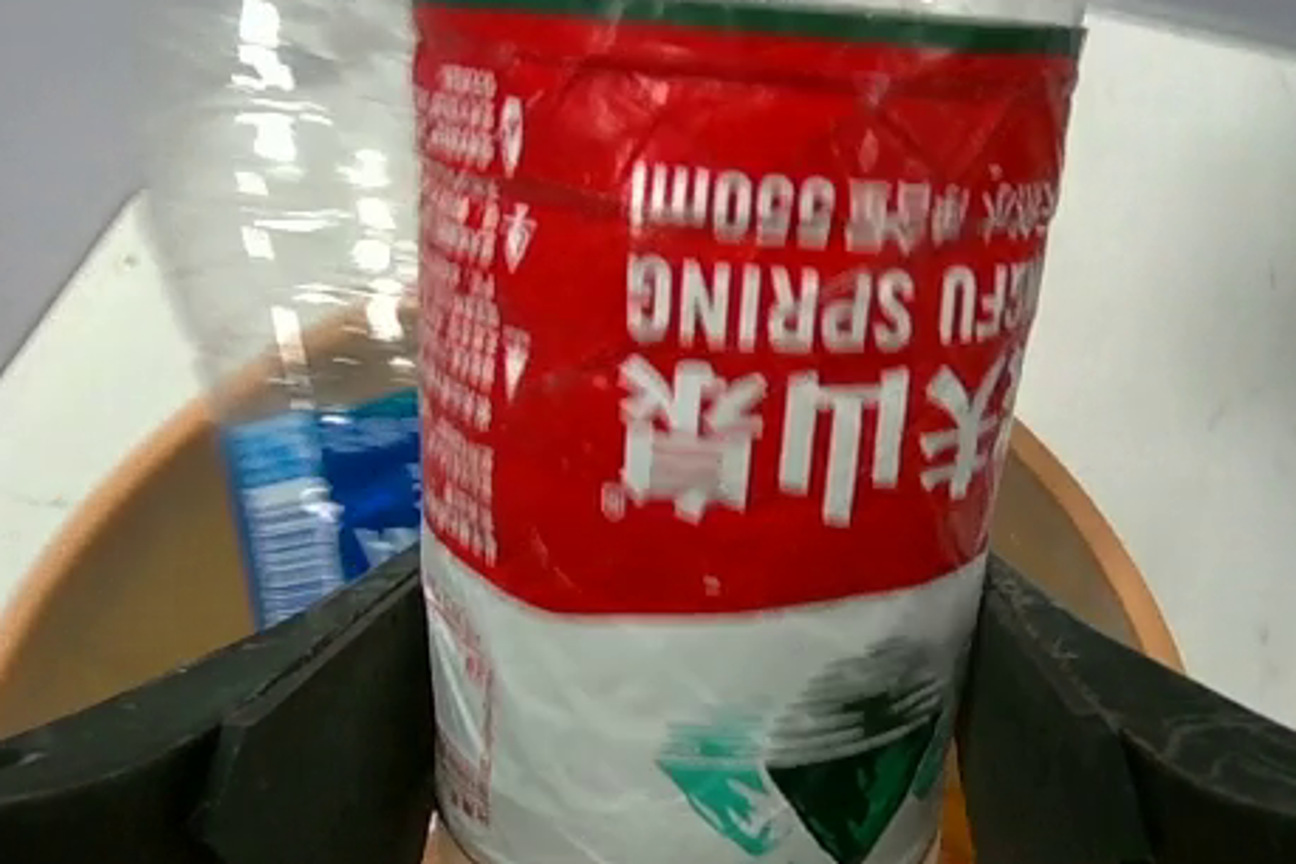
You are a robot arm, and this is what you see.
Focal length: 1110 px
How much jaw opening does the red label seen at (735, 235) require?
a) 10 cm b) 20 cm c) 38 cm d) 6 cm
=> d
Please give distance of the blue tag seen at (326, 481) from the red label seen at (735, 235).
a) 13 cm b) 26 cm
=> a
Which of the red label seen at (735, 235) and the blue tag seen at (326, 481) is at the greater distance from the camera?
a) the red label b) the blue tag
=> b
